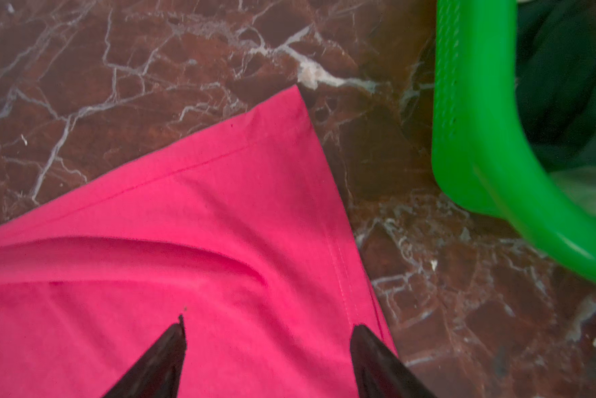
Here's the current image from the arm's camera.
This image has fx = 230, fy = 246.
Horizontally speaking, does the bright green perforated plastic basket located at (490, 173) need to move left or right to be in the middle of the image?
Left.
If the goal is clearance from the cloth located at (211, 232), is the correct sideways move for the gripper right or left?
Right.
Relative to where the bright green perforated plastic basket located at (490, 173) is, is the cloth located at (211, 232) farther from the lens or closer to it?
Farther.
